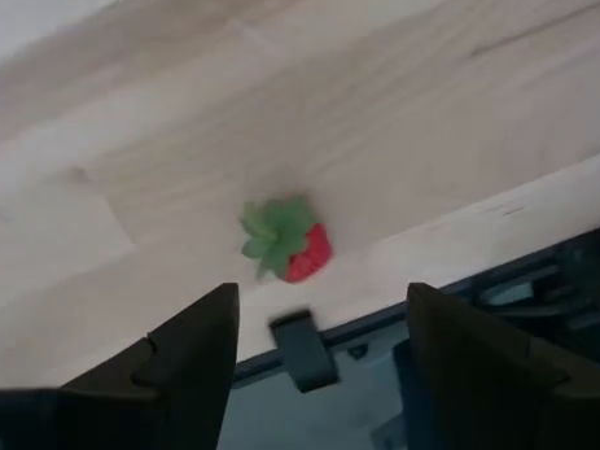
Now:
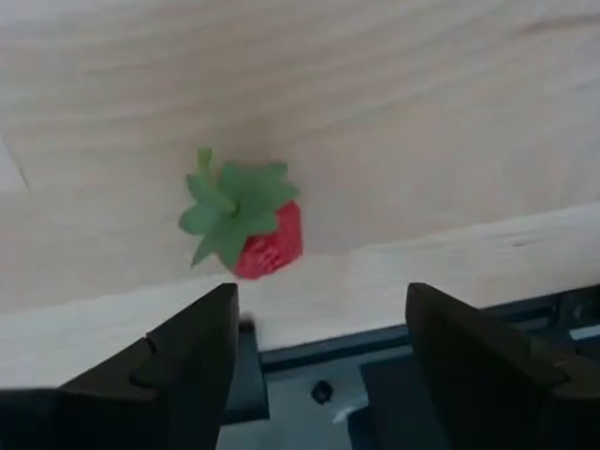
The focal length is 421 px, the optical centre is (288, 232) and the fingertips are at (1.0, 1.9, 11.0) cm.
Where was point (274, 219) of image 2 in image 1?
[304, 241]
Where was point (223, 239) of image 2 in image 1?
[274, 258]
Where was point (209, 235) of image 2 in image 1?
[264, 257]
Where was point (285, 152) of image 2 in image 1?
[308, 184]
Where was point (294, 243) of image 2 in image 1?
[325, 251]
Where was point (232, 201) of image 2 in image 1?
[275, 232]
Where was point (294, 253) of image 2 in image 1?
[327, 257]
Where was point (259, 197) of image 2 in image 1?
[292, 227]
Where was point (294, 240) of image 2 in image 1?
[325, 249]
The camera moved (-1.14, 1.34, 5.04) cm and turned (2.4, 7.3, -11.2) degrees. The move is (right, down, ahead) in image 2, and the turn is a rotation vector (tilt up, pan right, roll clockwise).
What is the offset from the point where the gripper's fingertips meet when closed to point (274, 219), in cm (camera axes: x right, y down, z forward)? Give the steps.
Match in image 1: (304, 241)
Lens distortion: small
With the camera's turn undone = (304, 241) rotated by (-2.4, -7.3, 11.2) degrees = (247, 256)
Parallax in y = 256 - 219 = 37 px
Pixels from centre = 256 - 232 = 24 px
Depth = (focal length · move down - pixels from centre · move ahead) / parallax = (421 · 1.34 - 24 · 5.04) / 37 = (564.14 - 120.96) / 37 = 443.18 / 37 = 12.0 cm
Right of the camera = (x - centre x) · depth / focal length = (274 - 288) · 12.0 / 421 = -0.4 cm
Down from the camera = (y - centre y) · depth / focal length = (219 - 232) · 12.0 / 421 = -0.4 cm
From the fingertips = (right, down, depth) - fingertips = (-0.4, -0.4, 12.0) - (1.0, 1.9, 11.0) = (-1.4, -2.3, 1.0) cm
Between the fingers? no
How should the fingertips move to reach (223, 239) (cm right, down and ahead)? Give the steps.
Match in image 1: (274, 258)
Lens distortion: small
With the camera's turn undone = (274, 258) rotated by (-2.4, -7.3, 11.2) degrees = (213, 268)
Parallax in y = 268 - 239 = 29 px
Pixels from centre = 268 - 232 = 36 px
Depth = (focal length · move down - pixels from centre · move ahead) / parallax = (421 · 1.34 - 36 · 5.04) / 29 = (564.14 - 181.44) / 29 = 382.7 / 29 = 13.2 cm
Right of the camera = (x - centre x) · depth / focal length = (223 - 288) · 13.2 / 421 = -2.0 cm
Down from the camera = (y - centre y) · depth / focal length = (239 - 232) · 13.2 / 421 = 0.2 cm
From the fingertips = (right, down, depth) - fingertips = (-2.0, 0.2, 13.2) - (1.0, 1.9, 11.0) = (-3.0, -1.7, 2.2) cm
Between the fingers? no
